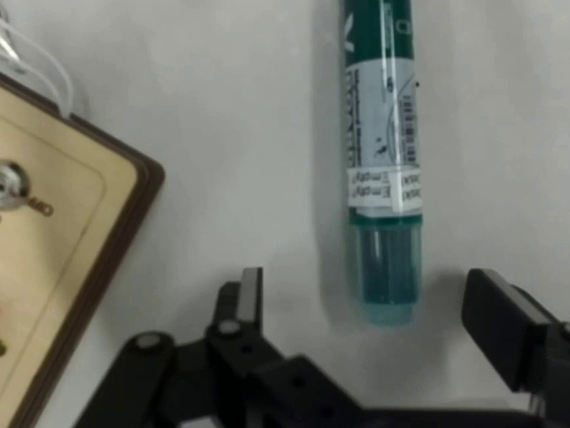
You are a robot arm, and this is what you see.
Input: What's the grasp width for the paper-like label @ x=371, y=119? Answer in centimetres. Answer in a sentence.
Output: A grasp on the paper-like label @ x=371, y=119 requires a jaw opening of about 2.1 cm.
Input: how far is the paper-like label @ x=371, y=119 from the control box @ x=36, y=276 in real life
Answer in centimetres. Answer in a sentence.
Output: The actual distance between the control box @ x=36, y=276 and the paper-like label @ x=371, y=119 is close to 11.3 cm.
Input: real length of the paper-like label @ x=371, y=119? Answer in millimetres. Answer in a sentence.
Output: The estimate for the length of the paper-like label @ x=371, y=119 is 47 mm.
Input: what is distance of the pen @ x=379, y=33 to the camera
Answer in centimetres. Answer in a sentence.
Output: The camera sees the pen @ x=379, y=33 at a depth of 14.3 cm.
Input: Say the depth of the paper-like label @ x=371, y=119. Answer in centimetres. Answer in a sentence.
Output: Along the camera's viewing axis, the paper-like label @ x=371, y=119 is 14.6 cm out.
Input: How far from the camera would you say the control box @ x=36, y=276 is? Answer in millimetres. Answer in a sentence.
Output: The distance from the camera to the control box @ x=36, y=276 is 148 mm.
